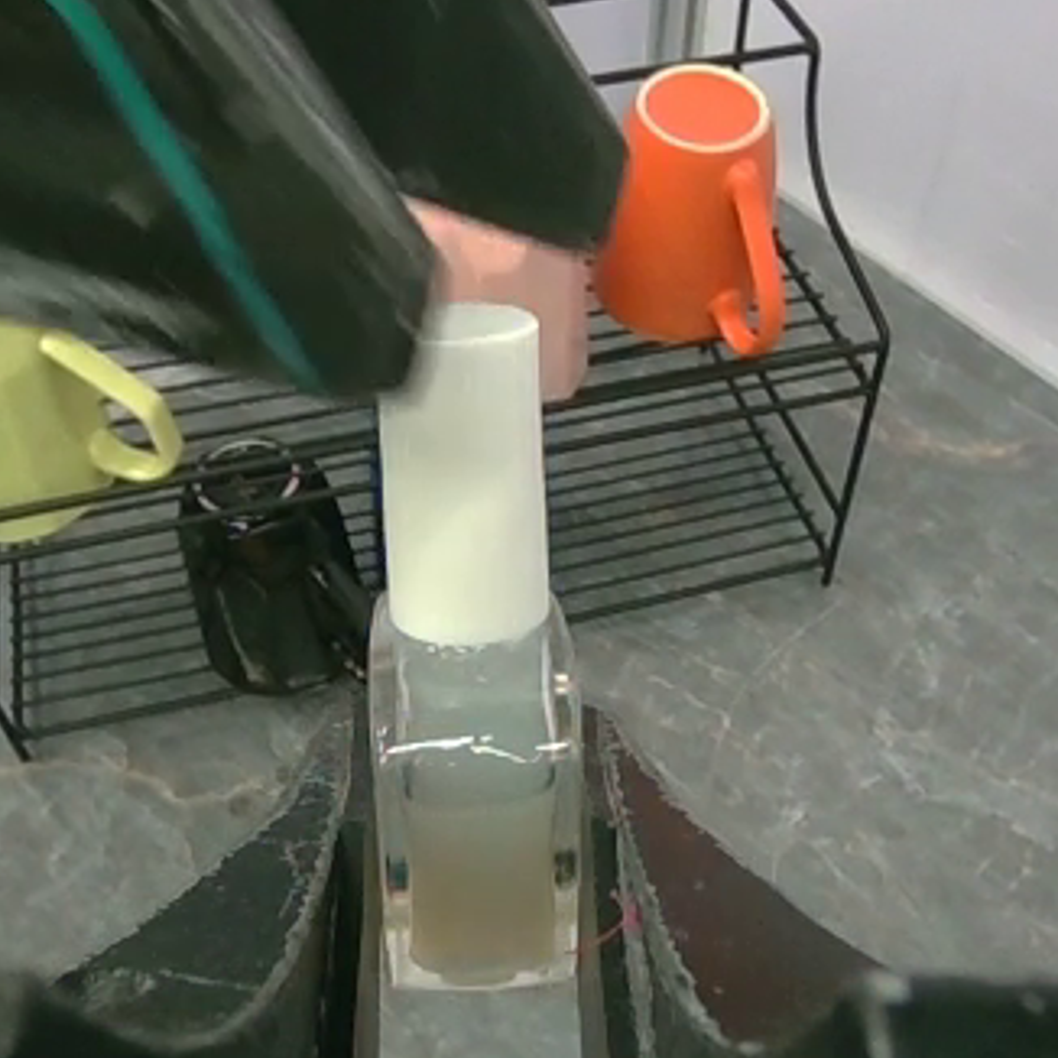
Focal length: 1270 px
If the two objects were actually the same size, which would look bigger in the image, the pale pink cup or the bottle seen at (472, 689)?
the bottle
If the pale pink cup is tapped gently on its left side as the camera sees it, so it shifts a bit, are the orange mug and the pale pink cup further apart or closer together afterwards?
closer together
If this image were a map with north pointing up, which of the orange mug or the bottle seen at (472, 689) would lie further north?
the orange mug
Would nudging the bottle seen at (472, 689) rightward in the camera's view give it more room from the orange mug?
no
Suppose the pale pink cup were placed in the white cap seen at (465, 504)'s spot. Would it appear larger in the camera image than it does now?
yes
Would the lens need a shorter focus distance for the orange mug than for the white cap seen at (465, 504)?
no
